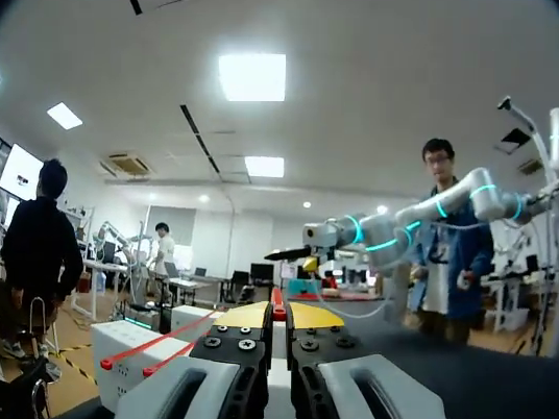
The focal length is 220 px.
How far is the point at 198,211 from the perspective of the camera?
5.52 m

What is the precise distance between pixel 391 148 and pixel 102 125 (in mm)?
4210

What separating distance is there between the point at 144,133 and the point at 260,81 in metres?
1.94

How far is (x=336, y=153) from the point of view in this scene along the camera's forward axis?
305.1 cm

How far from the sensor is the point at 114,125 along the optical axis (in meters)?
2.35

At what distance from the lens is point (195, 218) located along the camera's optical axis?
545.1 cm

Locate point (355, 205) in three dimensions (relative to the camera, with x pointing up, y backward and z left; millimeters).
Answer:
(79, -4650, -1655)

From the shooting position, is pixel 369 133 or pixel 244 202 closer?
pixel 369 133

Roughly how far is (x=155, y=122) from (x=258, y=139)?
142.0cm

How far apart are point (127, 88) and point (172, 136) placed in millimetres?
1040

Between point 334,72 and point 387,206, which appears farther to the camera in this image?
point 387,206

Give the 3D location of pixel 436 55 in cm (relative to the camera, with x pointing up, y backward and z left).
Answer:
(133.8, -118.8, -135.7)

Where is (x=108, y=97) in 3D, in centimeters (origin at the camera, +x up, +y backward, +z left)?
(136.0, -182.3, 208.3)

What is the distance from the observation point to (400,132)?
7.795ft

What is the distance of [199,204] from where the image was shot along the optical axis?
521.0 cm

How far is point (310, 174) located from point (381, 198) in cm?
170.5

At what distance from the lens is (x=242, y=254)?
5.16 metres

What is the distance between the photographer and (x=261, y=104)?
2197 mm

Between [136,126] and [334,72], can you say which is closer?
[334,72]

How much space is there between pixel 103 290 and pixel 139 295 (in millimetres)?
2610

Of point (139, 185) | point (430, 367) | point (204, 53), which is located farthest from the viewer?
point (139, 185)

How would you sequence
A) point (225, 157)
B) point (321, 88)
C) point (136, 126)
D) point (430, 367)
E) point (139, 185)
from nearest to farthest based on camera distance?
point (430, 367), point (321, 88), point (136, 126), point (225, 157), point (139, 185)

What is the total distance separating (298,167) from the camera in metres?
3.51
